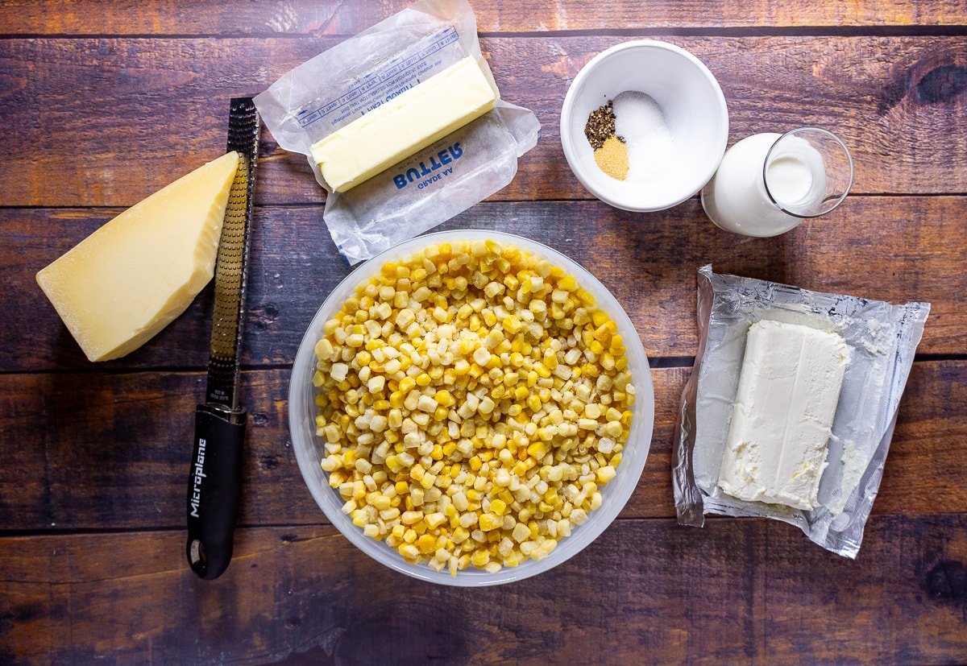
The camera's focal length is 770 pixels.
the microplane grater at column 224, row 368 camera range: 19.4 in
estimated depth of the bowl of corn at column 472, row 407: 18.5 in
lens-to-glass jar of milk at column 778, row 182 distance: 18.4 in
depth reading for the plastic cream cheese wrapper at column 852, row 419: 20.4 in
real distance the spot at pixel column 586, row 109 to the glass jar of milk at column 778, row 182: 5.0 in
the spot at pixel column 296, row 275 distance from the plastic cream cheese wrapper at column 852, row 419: 15.2 in
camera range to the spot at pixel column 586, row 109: 19.5 in
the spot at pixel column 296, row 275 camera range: 20.3 in
